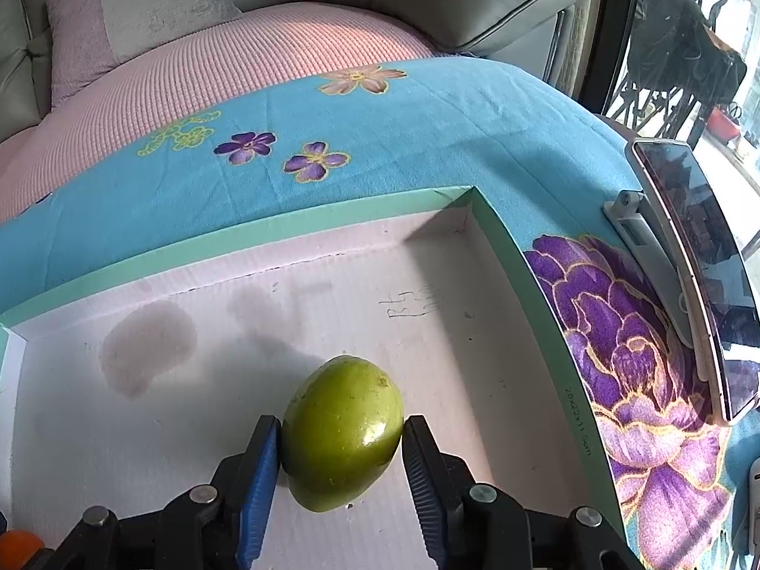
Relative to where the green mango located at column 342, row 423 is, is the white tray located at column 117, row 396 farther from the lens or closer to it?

farther

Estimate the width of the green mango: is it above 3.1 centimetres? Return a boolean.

true

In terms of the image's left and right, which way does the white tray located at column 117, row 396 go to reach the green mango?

right

